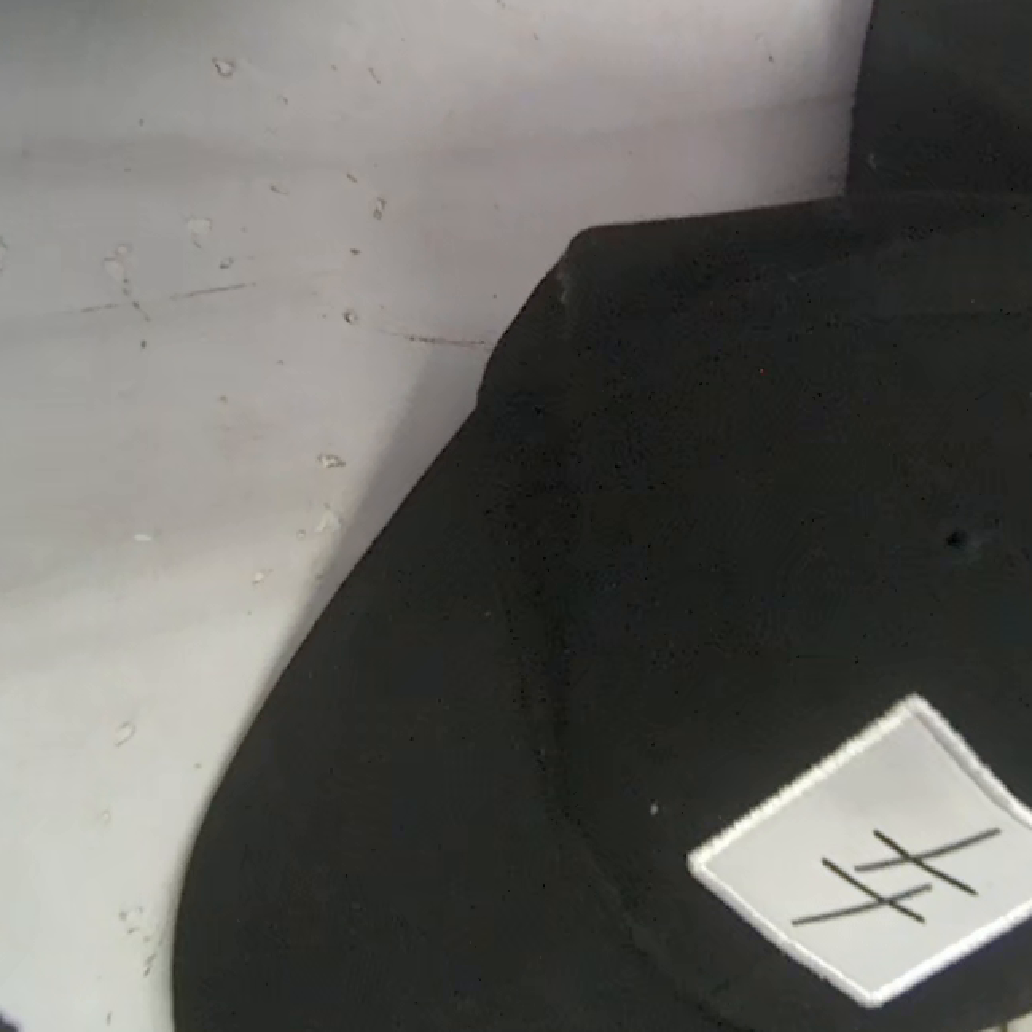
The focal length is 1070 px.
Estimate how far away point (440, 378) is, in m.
0.216
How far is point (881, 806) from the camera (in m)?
0.169
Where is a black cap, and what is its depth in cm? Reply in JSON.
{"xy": [803, 690], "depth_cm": 16.5}
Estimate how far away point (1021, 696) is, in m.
0.160
